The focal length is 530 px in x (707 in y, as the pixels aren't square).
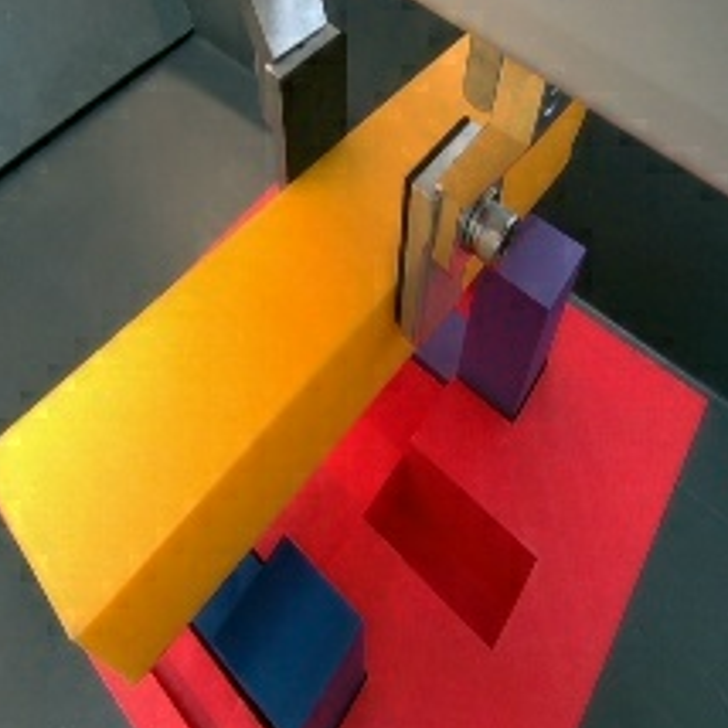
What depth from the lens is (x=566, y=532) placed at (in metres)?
0.216

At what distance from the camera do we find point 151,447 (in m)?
0.099

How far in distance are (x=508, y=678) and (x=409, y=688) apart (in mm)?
35

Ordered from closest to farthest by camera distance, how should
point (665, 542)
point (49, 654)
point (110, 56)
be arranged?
point (49, 654) < point (665, 542) < point (110, 56)

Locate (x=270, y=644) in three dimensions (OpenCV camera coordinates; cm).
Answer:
(-2.5, 5.6, 14.0)

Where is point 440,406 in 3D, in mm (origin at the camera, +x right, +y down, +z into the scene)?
(34, 14, 241)

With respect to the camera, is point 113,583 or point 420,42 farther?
point 420,42

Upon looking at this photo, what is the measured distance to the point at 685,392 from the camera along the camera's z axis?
24.5cm

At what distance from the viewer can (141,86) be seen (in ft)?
1.430

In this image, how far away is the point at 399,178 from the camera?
0.139 m

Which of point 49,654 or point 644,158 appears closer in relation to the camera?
point 49,654

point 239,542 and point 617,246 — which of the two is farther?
point 617,246

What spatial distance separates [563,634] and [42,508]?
0.580 ft

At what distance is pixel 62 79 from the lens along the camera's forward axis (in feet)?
1.334

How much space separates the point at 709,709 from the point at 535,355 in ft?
0.477

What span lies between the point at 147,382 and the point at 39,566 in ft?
0.105

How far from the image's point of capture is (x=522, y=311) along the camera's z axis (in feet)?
0.669

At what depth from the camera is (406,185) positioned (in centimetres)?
10.6

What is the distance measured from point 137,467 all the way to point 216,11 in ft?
1.386

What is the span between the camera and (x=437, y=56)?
0.329 m

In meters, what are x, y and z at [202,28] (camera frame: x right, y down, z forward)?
(-0.144, -0.224, 0.462)

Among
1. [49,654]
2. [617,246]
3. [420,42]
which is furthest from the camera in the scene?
[420,42]

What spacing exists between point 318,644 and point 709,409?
0.880 ft
